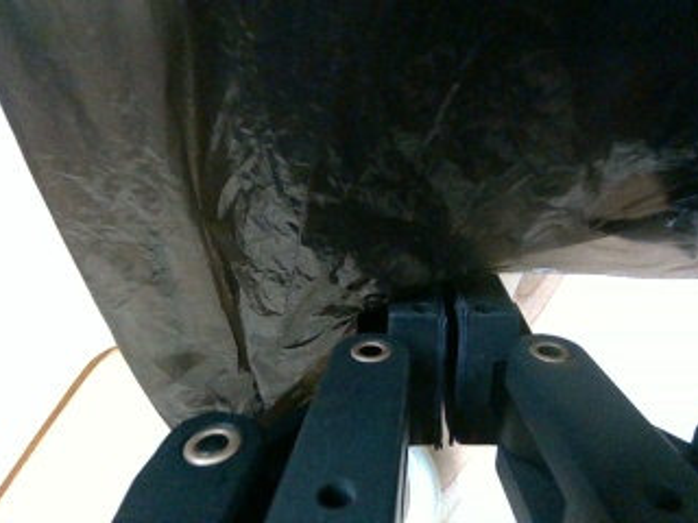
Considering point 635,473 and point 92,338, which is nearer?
point 635,473

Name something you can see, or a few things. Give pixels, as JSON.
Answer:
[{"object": "bag", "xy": [363, 184]}]

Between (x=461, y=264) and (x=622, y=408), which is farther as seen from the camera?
(x=461, y=264)

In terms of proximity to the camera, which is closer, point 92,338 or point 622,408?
point 622,408

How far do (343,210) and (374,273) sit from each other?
14mm

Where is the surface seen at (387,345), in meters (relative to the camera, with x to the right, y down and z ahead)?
(0.006, 0.013, 0.076)

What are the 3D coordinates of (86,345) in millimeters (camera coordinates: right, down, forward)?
(-114, 37, 216)

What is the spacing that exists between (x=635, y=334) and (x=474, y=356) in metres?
0.13

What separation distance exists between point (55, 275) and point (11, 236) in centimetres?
4.0

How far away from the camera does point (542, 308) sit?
0.19m

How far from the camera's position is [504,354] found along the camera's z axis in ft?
0.26

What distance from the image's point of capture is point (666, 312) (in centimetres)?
17.8

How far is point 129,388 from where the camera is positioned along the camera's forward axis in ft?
0.66

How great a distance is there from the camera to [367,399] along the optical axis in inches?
2.52

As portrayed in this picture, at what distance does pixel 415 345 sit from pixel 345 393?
0.02 meters

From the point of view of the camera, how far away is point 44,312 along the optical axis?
0.746ft

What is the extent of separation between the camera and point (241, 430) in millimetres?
62

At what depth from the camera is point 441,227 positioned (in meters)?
0.09
